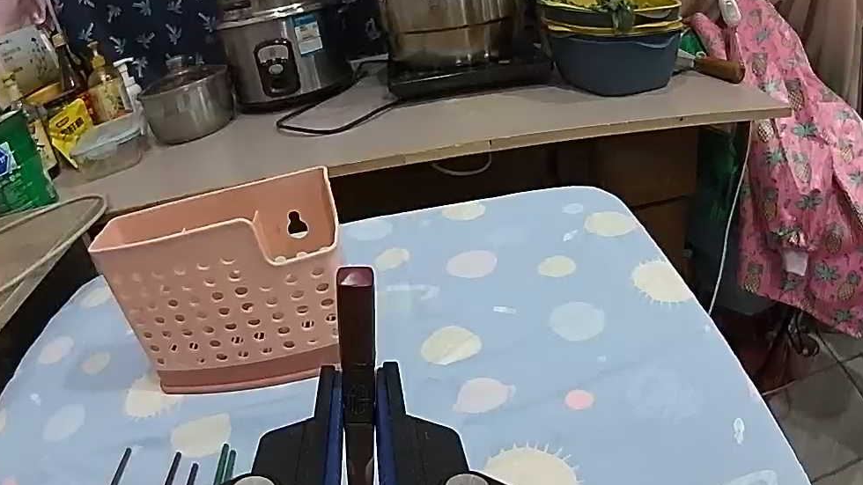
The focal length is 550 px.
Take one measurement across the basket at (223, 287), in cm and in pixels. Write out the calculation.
True span: about 16.1 cm
Opposite edges: (204, 195), (249, 387)
Span in pixels = sqrt((249 - 204)^2 + (387 - 195)^2) = 197 px
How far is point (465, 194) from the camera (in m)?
0.83
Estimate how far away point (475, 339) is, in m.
0.42
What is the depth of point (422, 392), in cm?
38.7
